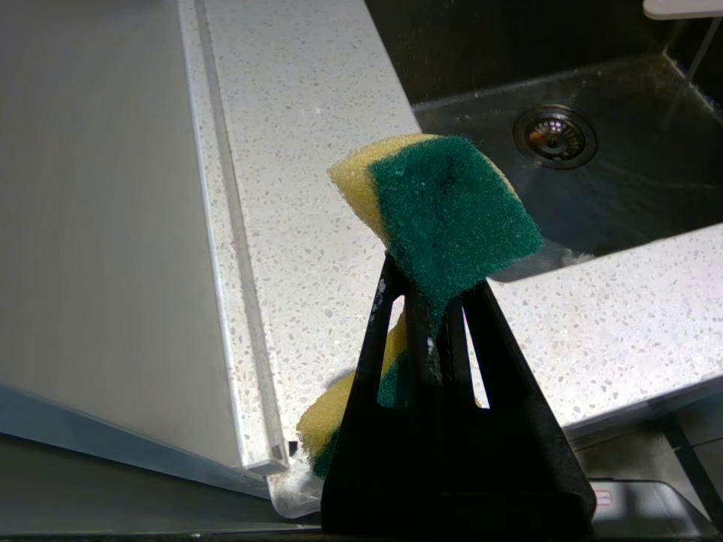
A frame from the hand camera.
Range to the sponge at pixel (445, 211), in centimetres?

~9.3 cm

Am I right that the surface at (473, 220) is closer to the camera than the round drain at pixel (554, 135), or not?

yes

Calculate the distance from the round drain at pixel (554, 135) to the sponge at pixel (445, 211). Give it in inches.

~26.6 in

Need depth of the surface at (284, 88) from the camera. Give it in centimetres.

~44.5 cm

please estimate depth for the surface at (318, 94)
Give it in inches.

~17.3 in

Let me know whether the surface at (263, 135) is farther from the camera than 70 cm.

no

